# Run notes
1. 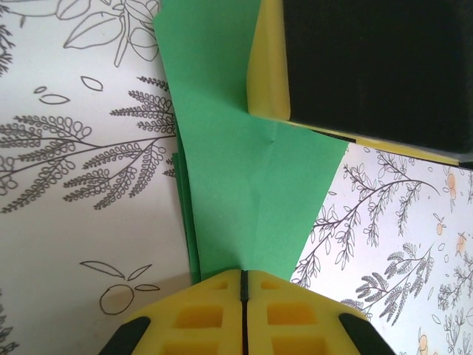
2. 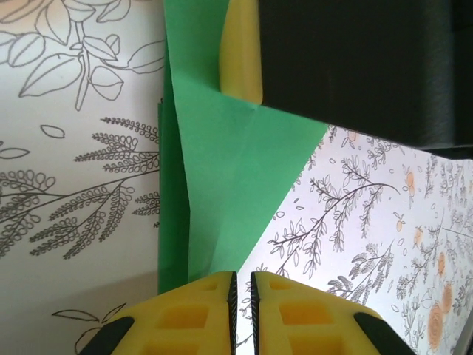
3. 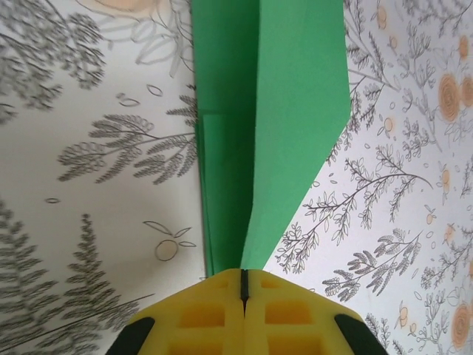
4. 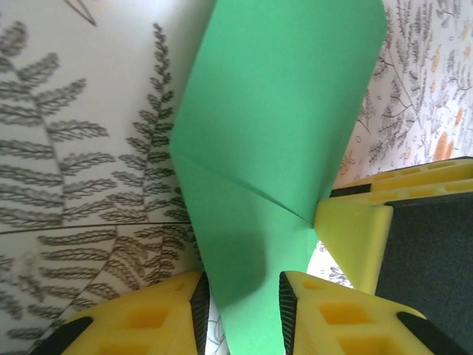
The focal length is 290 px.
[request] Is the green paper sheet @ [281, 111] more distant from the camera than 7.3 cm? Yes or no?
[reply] yes
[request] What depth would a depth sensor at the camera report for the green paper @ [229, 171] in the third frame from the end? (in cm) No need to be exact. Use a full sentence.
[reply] From where the picture was taken, the green paper @ [229, 171] in the third frame from the end is about 11 cm away.
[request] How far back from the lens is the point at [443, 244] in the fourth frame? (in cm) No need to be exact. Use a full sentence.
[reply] The point at [443, 244] in the fourth frame has a depth from the camera of 9 cm.
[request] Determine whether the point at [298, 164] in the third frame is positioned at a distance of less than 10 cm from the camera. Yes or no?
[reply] no
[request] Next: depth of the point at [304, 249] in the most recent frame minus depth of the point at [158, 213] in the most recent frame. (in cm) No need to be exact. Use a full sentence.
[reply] The front-to-back separation from the point at [158, 213] in the most recent frame back to the point at [304, 249] in the most recent frame is 5 cm.
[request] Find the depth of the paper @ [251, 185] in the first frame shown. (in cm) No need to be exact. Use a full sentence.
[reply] The camera depth at the paper @ [251, 185] in the first frame shown is 10 cm.
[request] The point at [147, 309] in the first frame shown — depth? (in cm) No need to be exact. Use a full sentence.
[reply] The camera is separated from the point at [147, 309] in the first frame shown by 7 cm.
